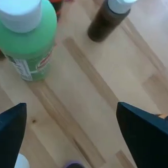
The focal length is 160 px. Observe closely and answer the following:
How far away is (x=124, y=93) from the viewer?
26.7cm

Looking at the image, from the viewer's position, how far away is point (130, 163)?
0.832ft

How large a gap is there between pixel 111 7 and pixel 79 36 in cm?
8.3

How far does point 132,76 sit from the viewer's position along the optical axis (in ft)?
0.90

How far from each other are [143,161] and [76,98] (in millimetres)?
167

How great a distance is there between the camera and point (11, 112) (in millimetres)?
84

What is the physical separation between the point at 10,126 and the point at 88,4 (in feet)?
0.83

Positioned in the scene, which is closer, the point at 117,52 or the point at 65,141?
the point at 65,141

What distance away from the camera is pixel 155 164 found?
7.9 centimetres

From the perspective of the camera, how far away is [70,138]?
0.780 feet

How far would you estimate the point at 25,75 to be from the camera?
0.19 meters

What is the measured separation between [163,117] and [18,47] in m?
0.20

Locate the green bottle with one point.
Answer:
(23, 36)

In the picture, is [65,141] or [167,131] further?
[65,141]

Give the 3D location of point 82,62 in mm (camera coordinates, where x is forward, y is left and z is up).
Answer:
(258, 3, 34)

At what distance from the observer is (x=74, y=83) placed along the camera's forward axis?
25.0 cm

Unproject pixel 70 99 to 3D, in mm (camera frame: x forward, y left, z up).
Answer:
(245, 21, -24)

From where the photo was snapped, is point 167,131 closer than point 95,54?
Yes
